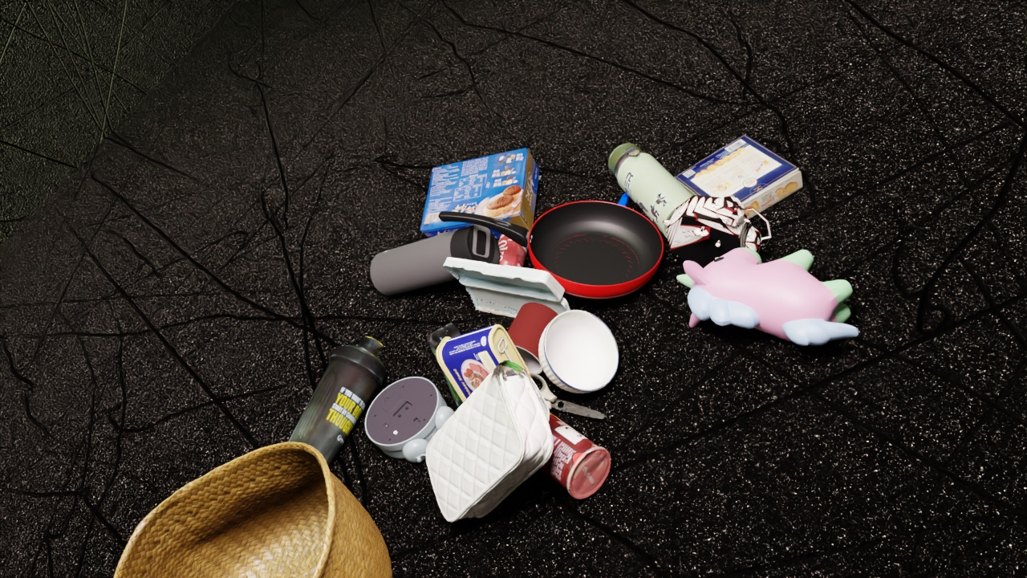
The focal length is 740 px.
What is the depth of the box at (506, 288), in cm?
114.8
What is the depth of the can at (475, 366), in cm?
105.8
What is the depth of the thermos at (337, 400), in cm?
116.2
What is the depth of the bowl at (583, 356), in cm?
104.3
